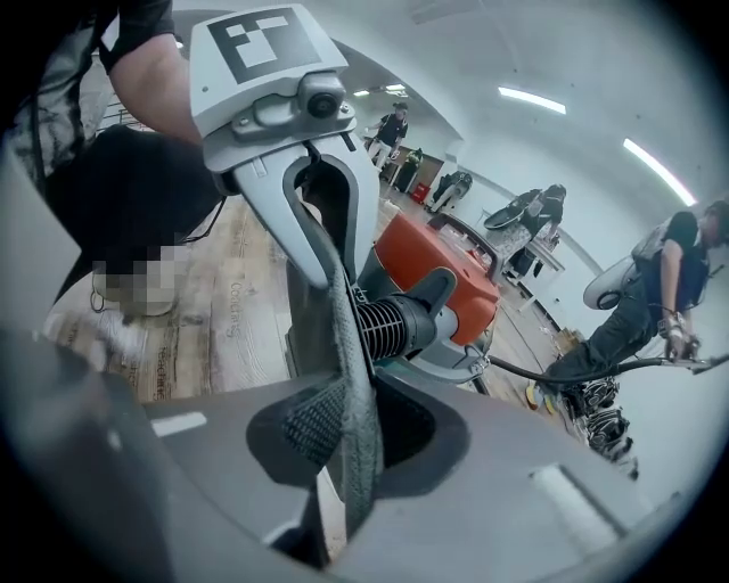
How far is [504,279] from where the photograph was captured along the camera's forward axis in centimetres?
249.9

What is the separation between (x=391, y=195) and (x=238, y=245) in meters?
3.42

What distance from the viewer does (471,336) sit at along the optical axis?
0.19 m

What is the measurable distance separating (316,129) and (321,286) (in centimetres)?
11.1

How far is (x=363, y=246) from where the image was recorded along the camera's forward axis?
12.6 centimetres

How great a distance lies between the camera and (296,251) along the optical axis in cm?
10.6

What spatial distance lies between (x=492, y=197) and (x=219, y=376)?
5.11 metres

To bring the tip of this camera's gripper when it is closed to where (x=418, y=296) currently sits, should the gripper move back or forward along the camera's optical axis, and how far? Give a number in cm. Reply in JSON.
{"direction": "forward", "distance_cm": 6.9}

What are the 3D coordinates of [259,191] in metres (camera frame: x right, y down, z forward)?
(-0.065, -0.058, 0.090)

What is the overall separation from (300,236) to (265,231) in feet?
2.84

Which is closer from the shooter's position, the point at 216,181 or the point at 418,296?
the point at 216,181

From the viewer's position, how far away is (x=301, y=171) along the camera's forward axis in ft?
0.34

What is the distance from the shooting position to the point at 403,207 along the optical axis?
2.86m

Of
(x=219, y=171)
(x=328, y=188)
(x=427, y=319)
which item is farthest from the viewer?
(x=427, y=319)

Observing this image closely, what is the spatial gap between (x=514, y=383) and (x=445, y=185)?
4.52 metres

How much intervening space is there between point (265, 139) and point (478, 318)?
0.862 feet

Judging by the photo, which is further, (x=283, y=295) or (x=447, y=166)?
(x=447, y=166)

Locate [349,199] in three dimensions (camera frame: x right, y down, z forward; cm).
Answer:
(-1.1, -6.2, 11.7)

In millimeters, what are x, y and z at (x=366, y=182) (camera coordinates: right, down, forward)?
(2, -78, 119)

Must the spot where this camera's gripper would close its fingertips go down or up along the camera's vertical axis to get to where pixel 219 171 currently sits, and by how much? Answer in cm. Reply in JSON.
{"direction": "up", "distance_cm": 12.7}

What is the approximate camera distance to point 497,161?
9.692ft

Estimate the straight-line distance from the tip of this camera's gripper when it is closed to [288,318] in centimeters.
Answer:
48.7

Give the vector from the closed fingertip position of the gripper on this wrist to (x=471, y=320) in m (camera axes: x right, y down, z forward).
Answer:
(0.136, -0.011, 0.081)

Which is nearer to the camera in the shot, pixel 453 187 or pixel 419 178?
pixel 453 187

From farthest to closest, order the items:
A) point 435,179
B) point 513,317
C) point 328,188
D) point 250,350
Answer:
point 435,179 > point 513,317 > point 250,350 > point 328,188

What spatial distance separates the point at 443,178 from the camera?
3.86 meters

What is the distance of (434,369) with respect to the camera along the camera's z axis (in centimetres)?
19.8
